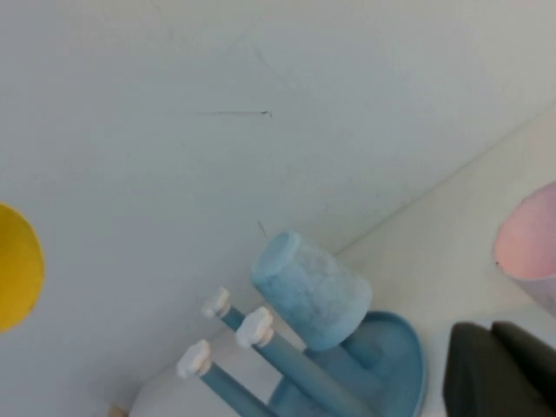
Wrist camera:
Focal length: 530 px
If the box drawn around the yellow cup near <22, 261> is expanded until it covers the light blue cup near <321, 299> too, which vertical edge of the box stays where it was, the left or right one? Left.
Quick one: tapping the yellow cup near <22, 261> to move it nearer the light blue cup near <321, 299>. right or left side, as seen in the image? Left.
